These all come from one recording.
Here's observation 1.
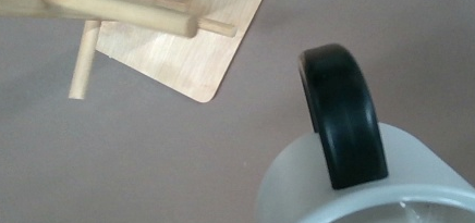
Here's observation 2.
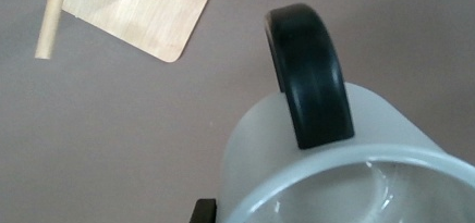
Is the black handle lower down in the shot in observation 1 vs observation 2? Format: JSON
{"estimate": "yes"}
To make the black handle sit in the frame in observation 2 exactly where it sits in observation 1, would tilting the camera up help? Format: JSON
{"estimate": "yes"}
